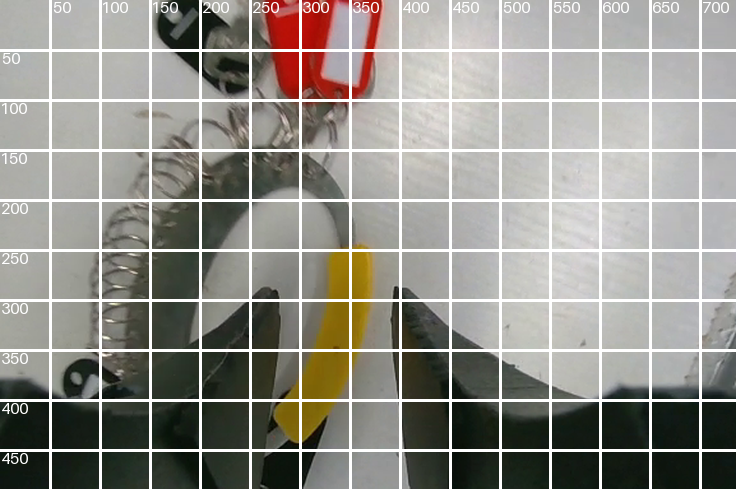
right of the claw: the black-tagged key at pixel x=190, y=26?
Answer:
Nope.
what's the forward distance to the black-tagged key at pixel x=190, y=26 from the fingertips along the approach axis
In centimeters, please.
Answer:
About 10.8 cm.
